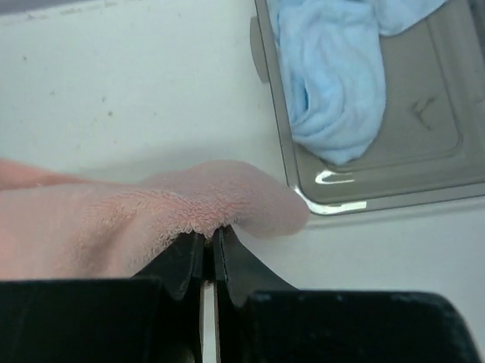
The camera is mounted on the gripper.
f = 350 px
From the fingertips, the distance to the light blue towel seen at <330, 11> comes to 43.7 centimeters.
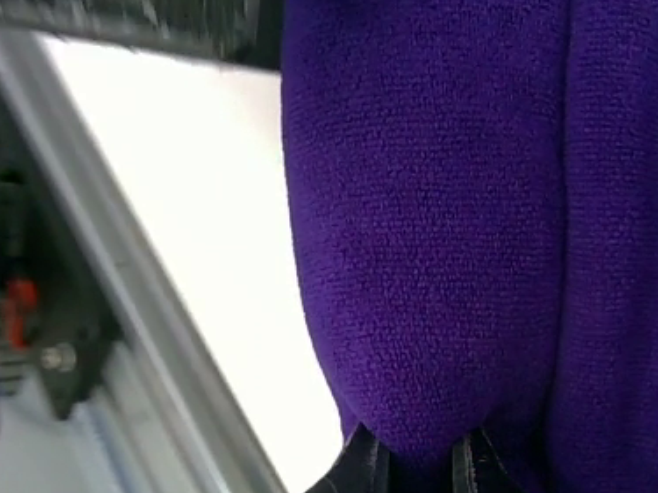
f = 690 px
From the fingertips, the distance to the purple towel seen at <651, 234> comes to 6.3 centimeters.
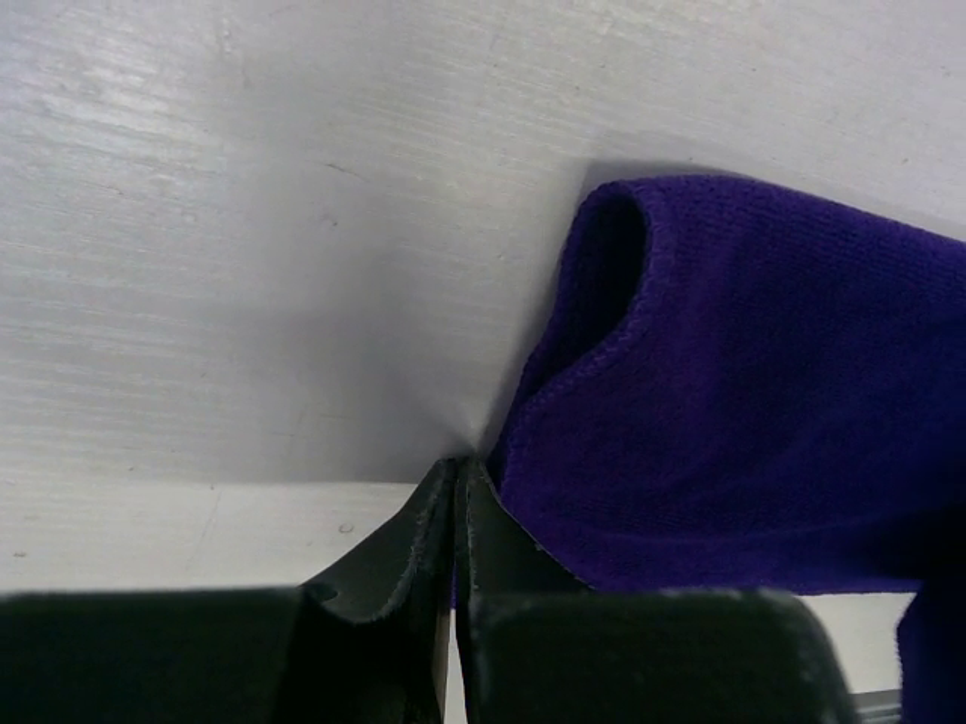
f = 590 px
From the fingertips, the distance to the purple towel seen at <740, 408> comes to 7.3 centimeters.
